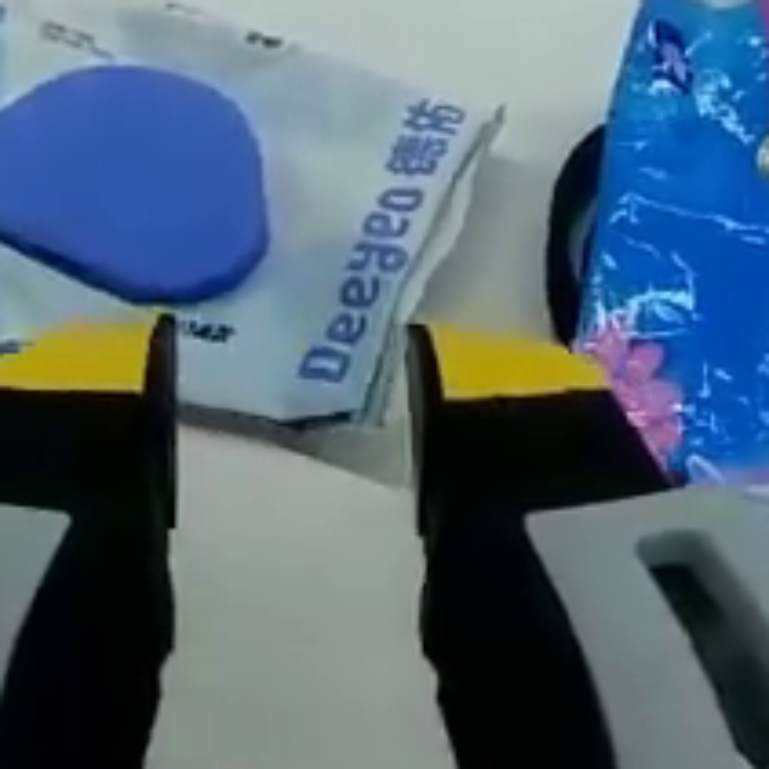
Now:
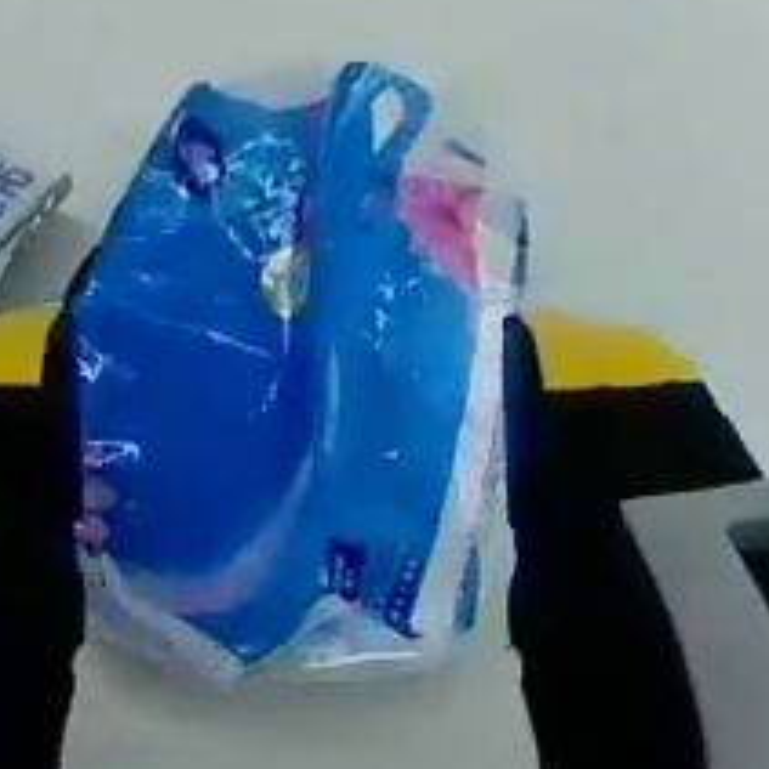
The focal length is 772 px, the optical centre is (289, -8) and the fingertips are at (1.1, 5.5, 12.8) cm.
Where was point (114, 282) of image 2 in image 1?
[631, 183]
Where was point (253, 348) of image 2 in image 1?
[763, 228]
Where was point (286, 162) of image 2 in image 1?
[749, 53]
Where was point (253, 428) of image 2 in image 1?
out of view
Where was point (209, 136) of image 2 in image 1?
[676, 36]
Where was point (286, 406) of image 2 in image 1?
out of view
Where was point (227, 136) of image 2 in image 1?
[686, 36]
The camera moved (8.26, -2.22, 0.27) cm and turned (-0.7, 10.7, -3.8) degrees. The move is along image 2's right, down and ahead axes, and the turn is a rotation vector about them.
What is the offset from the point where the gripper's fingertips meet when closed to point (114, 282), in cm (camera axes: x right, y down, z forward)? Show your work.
In image 1: (631, 183)
Lens distortion: too large to triangulate
Estimated depth ≈ 16.5 cm
Right of the camera ≈ -4.0 cm
Down from the camera ≈ 6.7 cm
From the fingertips = (right, down, depth) - fingertips = (-4.0, 6.7, 16.5) - (1.1, 5.5, 12.8) = (-5.1, 1.2, 3.7) cm
Between the fingers? no
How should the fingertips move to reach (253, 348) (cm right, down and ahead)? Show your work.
In image 1: (763, 228)
Lens distortion: too large to triangulate
Estimated depth ≈ 15.3 cm
Right of the camera ≈ -0.8 cm
Down from the camera ≈ 7.6 cm
From the fingertips = (right, down, depth) - fingertips = (-0.8, 7.6, 15.3) - (1.1, 5.5, 12.8) = (-1.9, 2.1, 2.5) cm
Between the fingers? no
